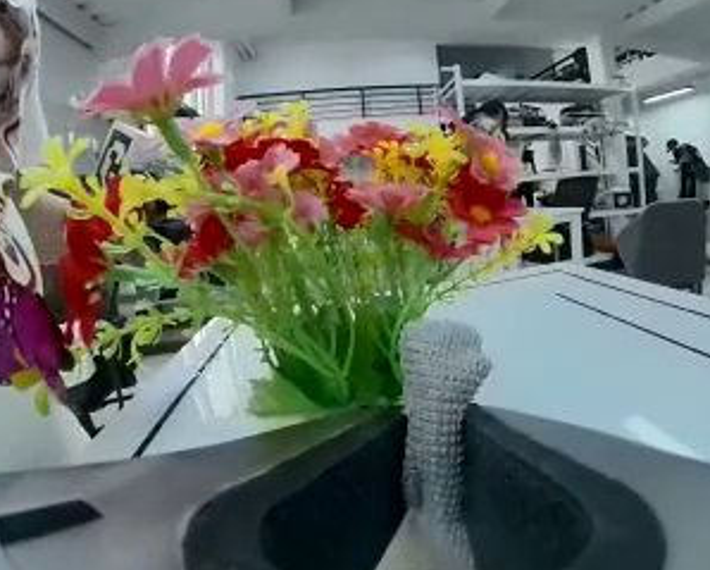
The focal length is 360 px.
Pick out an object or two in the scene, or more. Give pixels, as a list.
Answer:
- grey knit cloth (441, 399)

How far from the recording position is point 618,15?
277.2cm

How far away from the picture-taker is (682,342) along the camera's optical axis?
0.24m

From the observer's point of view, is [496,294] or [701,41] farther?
[701,41]

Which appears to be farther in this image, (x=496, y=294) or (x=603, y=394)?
(x=496, y=294)

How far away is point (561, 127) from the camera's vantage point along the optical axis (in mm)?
2760

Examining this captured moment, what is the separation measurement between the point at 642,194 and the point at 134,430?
4.16 meters

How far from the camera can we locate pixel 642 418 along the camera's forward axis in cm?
17.8

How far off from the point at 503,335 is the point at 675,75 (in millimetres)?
5662

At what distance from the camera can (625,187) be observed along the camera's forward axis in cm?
305.2

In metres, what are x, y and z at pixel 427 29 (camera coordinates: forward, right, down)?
(3.240, 0.687, -2.748)

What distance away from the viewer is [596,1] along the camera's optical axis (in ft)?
8.46

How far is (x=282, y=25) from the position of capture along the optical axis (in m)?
3.01

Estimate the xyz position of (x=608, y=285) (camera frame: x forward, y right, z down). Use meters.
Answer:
(0.424, 0.350, 0.009)

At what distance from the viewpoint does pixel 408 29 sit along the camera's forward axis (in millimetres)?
3244

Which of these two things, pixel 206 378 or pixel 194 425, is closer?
pixel 194 425

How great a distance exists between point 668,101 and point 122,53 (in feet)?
22.87

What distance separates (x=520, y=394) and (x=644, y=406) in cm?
8.8
